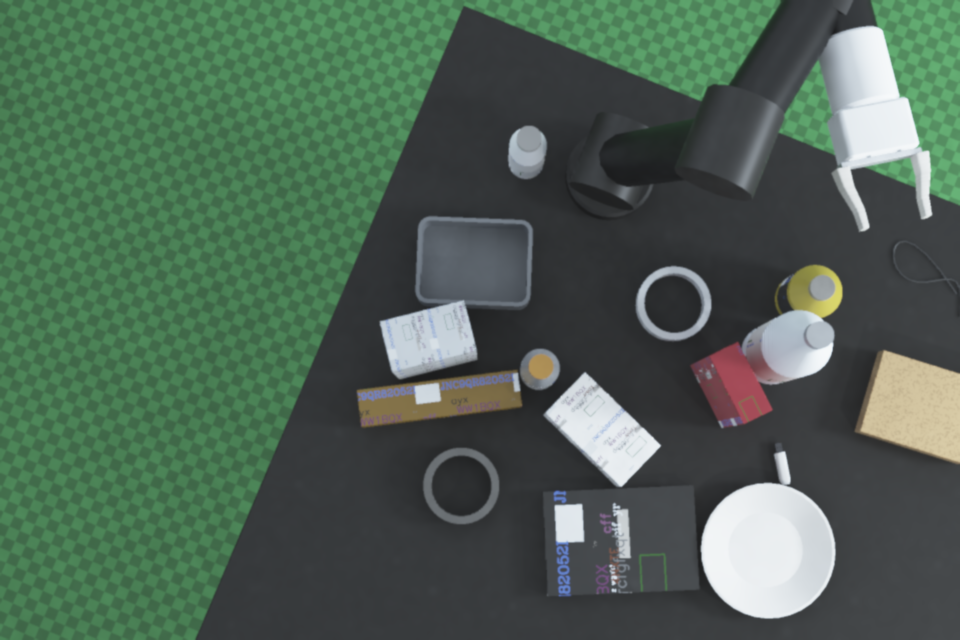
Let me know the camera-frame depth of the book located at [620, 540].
1.97 meters
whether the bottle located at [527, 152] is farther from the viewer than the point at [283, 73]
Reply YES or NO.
NO
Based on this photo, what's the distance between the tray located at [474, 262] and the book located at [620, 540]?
0.40 meters
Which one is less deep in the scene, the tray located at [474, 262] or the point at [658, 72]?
The tray located at [474, 262]
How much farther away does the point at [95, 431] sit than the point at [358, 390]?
0.80 meters
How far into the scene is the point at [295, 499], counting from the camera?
2.00 meters
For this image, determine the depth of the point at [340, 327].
2.02 meters
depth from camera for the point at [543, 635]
1.98 meters
